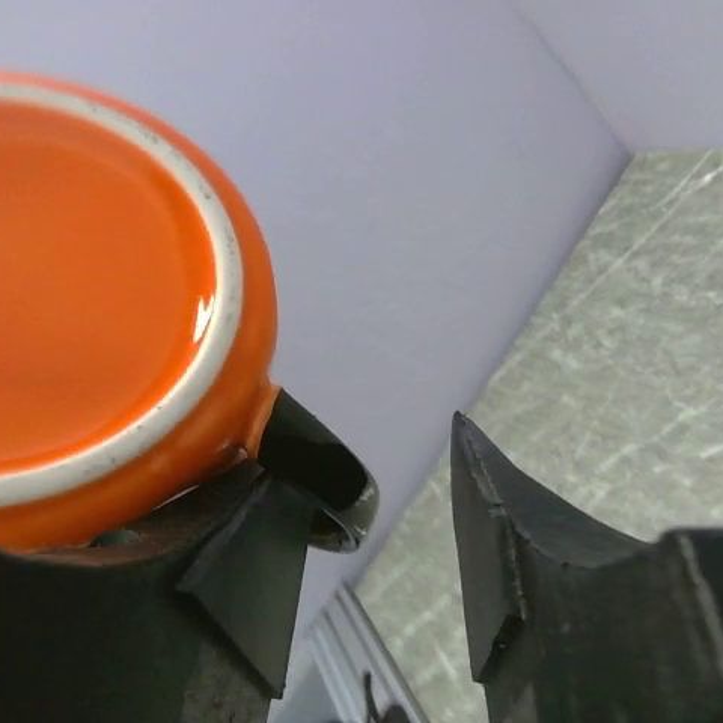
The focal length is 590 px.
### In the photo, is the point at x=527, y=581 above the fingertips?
no

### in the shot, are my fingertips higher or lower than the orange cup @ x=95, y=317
lower

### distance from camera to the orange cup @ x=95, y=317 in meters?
0.091 m

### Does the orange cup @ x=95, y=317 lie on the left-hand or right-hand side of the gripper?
left

